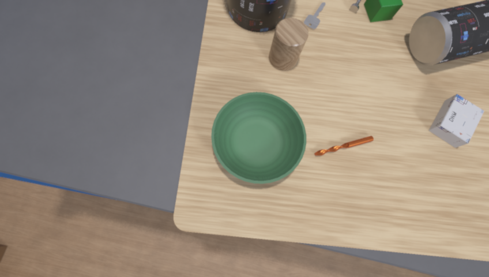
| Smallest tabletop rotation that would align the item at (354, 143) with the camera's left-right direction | 16 degrees |
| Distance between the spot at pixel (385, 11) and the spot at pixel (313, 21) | 10 cm |
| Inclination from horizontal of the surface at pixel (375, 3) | 90 degrees |
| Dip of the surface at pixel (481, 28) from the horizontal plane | 28 degrees |
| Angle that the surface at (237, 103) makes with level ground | 61 degrees |
